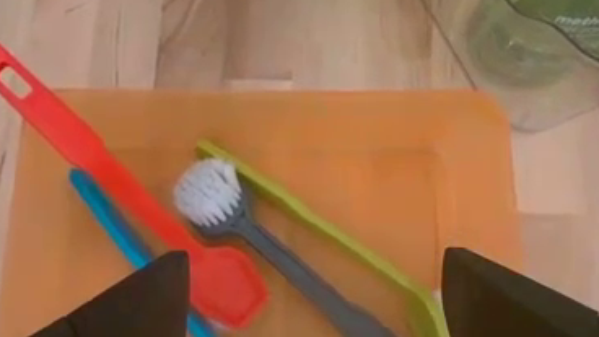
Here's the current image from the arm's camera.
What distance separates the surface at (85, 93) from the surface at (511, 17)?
239 mm or so.
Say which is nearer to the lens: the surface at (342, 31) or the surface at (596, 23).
The surface at (596, 23) is closer to the camera.
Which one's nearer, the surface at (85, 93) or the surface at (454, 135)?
It looks like the surface at (85, 93) is nearer.
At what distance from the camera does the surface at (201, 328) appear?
290 mm.
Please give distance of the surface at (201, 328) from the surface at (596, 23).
Approximately 269 mm.
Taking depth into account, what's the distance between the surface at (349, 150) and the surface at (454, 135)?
roughly 65 mm
